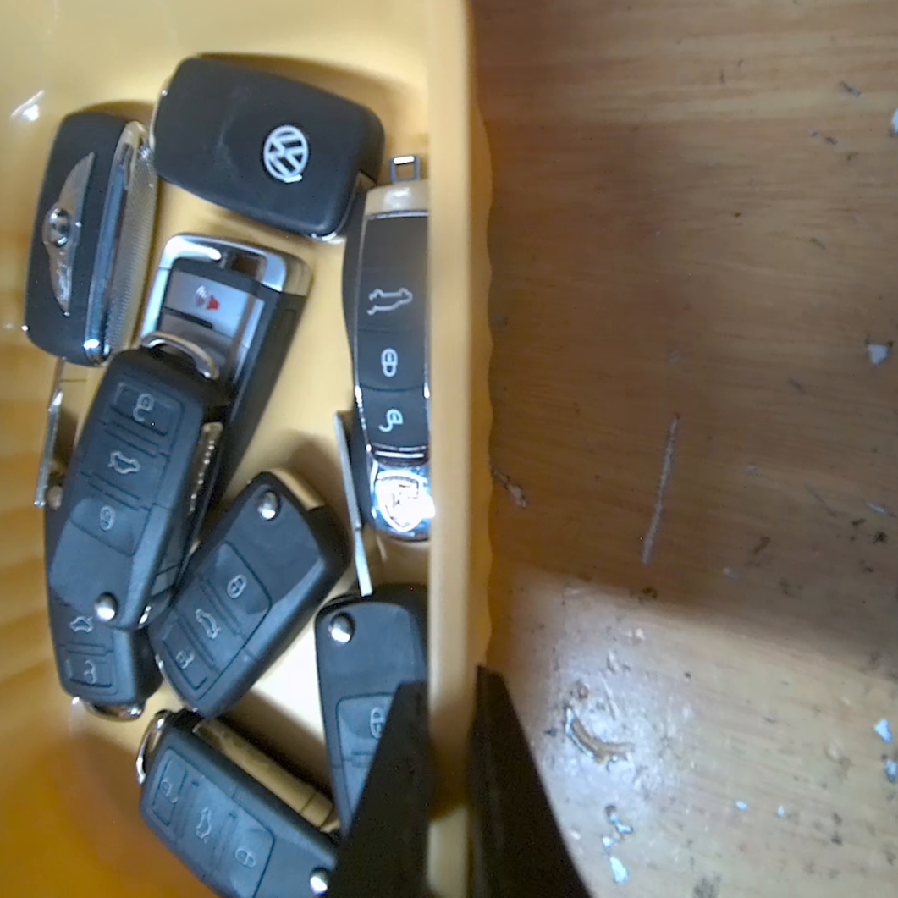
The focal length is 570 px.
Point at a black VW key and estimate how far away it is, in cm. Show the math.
Position in the image: (137, 483)
Endpoints: (90, 613), (188, 345)
Apparent size = √((188 - 90)² + (613 - 345)²) = 285 px
Real size ≈ 6.9 cm
Depth = focal length × real size / apparent size = 570 × 6.9 / 285 = 13.8 cm
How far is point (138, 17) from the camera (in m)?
0.15
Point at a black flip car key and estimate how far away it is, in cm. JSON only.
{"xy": [97, 194], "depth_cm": 15.0}
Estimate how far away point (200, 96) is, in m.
0.14
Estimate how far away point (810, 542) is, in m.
0.12
